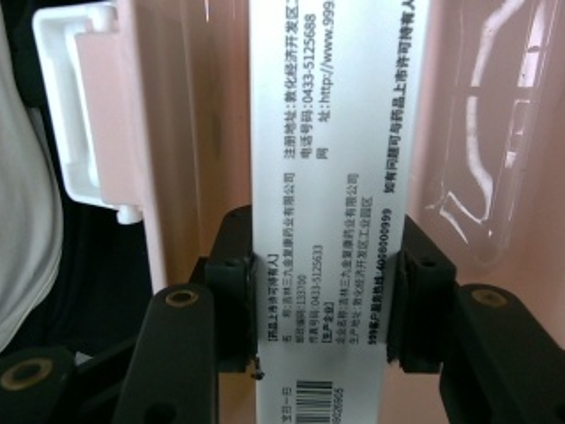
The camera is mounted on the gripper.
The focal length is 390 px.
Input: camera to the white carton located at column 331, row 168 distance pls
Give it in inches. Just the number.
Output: 2.8
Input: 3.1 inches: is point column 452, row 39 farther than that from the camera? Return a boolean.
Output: True
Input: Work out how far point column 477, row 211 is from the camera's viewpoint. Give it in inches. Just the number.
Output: 8.1
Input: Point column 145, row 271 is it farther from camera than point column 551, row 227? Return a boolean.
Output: True
